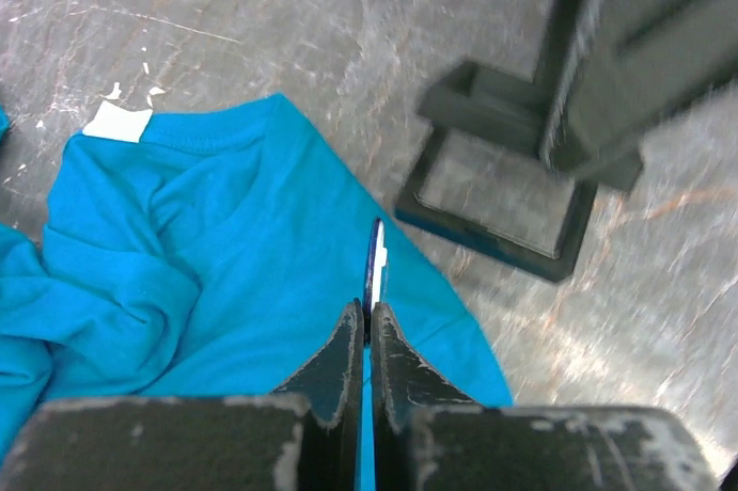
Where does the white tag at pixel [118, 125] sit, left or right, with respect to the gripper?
left
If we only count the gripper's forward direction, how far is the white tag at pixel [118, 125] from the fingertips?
4.5 inches
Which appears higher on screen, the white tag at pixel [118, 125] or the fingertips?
the white tag at pixel [118, 125]
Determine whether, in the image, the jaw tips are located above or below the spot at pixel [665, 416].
above
